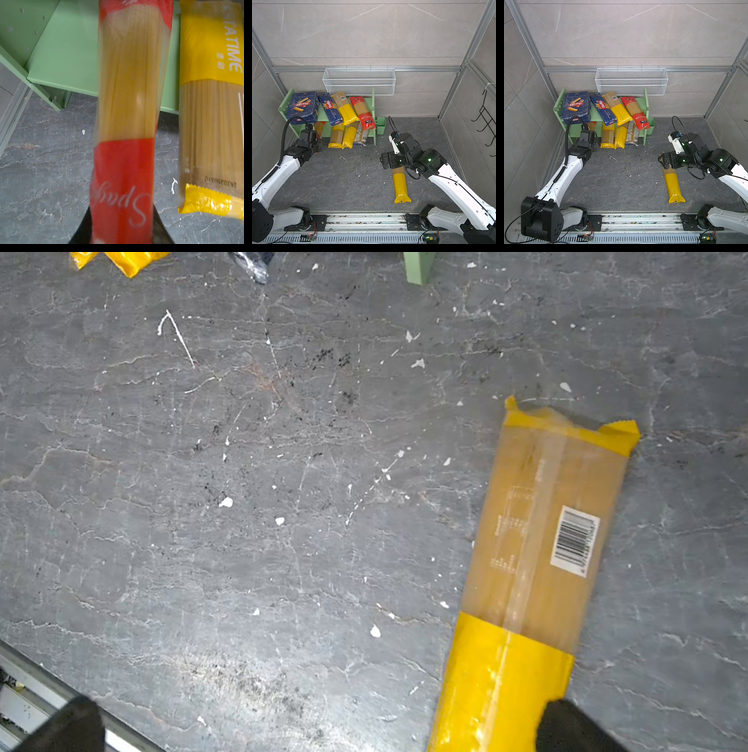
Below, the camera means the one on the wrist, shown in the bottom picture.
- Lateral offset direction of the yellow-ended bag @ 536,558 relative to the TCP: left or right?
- right
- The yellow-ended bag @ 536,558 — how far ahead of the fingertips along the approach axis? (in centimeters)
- ~17.2 centimeters
